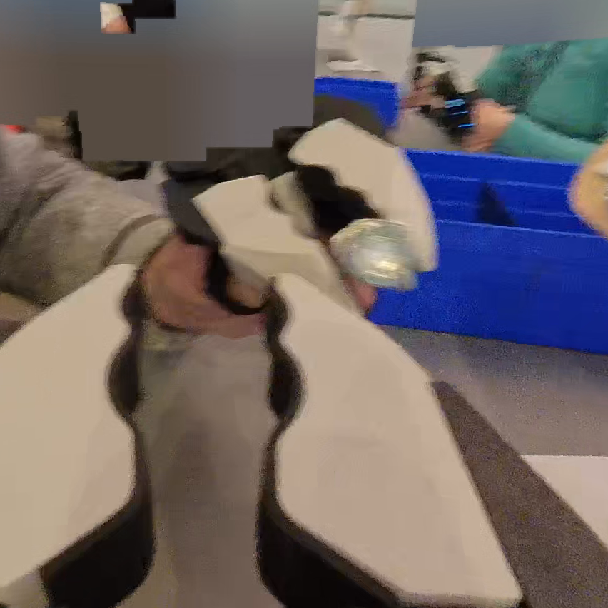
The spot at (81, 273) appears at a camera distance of 370 mm.
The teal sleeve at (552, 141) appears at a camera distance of 1202 mm.
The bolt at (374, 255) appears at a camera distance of 152 mm.
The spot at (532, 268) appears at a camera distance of 461 mm.
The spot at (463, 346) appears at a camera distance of 493 mm.
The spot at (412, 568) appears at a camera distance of 69 mm.
